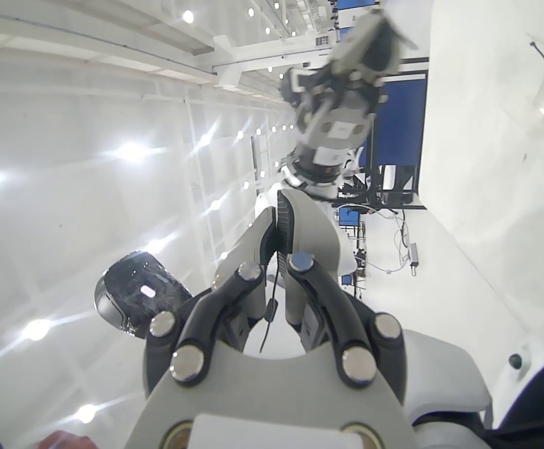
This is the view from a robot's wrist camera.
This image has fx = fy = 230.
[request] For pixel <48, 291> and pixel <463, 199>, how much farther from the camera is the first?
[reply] Pixel <48, 291> is farther by 257.5 cm.
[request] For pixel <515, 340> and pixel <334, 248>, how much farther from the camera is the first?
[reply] Pixel <515, 340> is farther by 94.6 cm.
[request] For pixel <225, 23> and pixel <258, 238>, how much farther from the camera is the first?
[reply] Pixel <225, 23> is farther by 437.1 cm.
